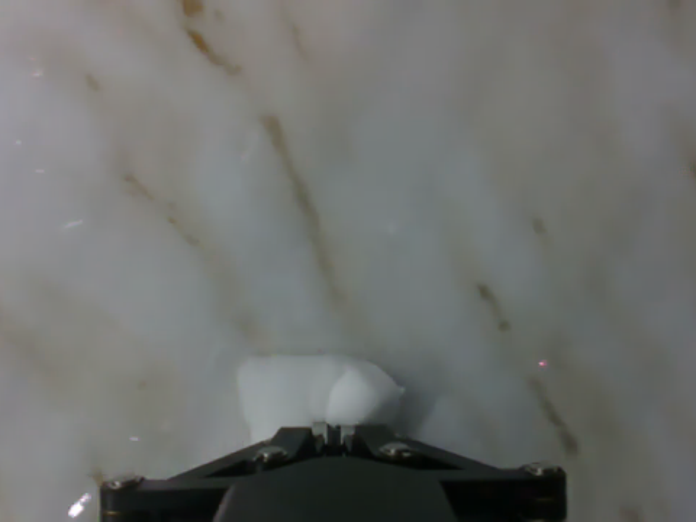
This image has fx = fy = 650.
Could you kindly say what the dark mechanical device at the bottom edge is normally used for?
Gripping and picking up objects
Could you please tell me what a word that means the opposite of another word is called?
A word with the opposite meaning is called an antonym.
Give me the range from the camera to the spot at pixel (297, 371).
Estimated at 25.9 cm.
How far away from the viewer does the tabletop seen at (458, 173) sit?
The camera is 26.6 cm from the tabletop seen at (458, 173).
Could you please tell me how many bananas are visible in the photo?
There are no bananas visible in the photo.
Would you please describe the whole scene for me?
The view looks onto a pale, glossy, marble-patterned surface with brownish veins running across it. At the bottom edge is a dark gripper, with a plain white object right by its tips. A few bright glints and a tiny pinkish-red spot also show on the surface.
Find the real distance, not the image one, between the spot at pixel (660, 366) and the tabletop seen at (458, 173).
Just about 11.4 cm.
